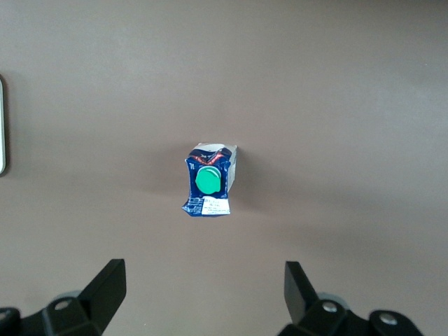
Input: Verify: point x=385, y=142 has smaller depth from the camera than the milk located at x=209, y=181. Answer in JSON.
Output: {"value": false}
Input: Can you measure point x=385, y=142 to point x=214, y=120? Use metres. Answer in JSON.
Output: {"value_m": 0.326}
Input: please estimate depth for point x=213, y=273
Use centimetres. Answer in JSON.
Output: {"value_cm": 58.2}
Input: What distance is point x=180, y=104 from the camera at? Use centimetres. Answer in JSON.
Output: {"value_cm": 51.7}
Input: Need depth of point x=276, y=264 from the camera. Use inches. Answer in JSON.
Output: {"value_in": 22.4}
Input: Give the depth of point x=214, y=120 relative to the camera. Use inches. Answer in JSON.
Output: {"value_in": 20.4}
